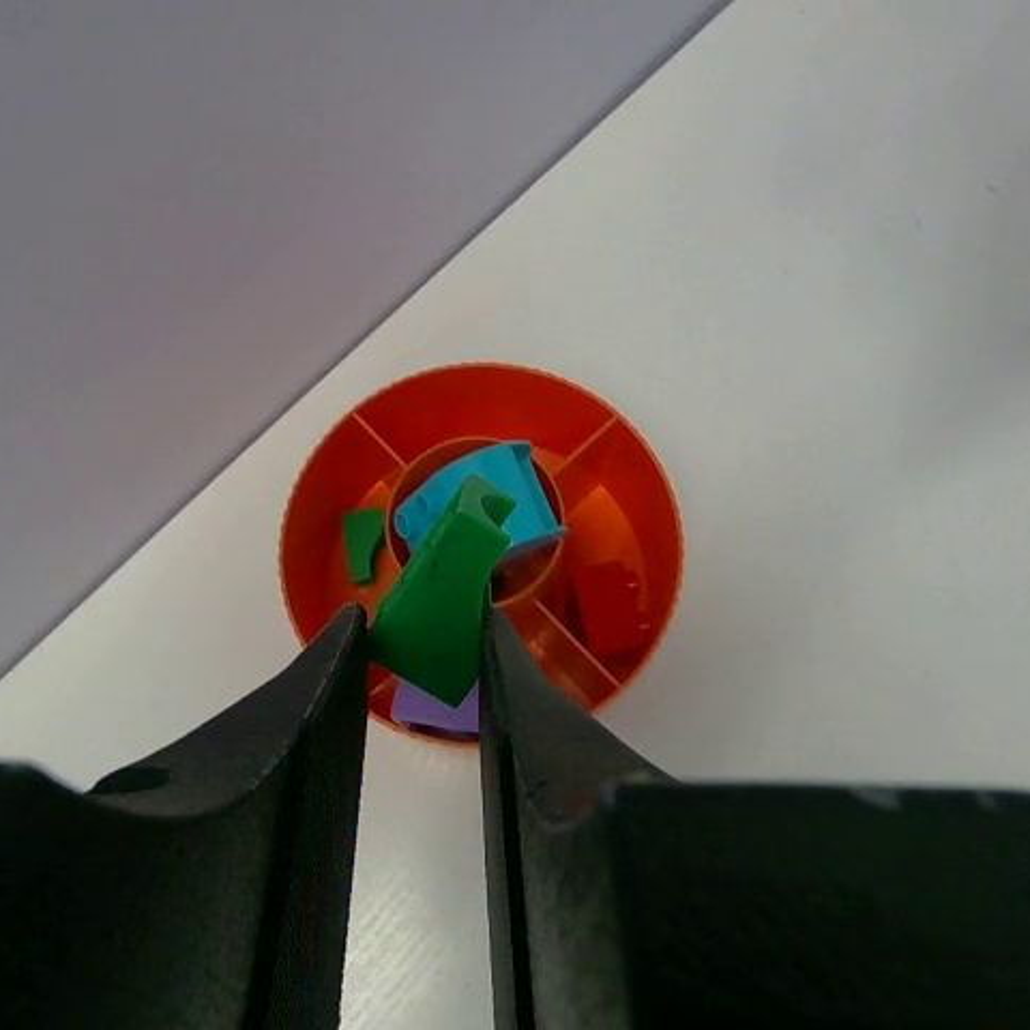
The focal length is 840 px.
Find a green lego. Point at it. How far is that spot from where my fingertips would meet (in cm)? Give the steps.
Where the fingertips would meet: at (424, 620), depth ≈ 14.9 cm
Green lego: at (363, 526), depth ≈ 34.2 cm
Forward = object depth - fingertip depth = 34.2 - 14.9 = 19.3 cm
Right of the fingertips ≈ -3.2 cm
Down from the fingertips ≈ -1.5 cm
Straight-line distance = √(forward² + right² + down²) = √(19.3² + (-3.2)² + (-1.5)²) = 19.6 cm
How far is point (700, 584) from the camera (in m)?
0.400
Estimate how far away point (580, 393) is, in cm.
32.6
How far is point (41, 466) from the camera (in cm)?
32.8
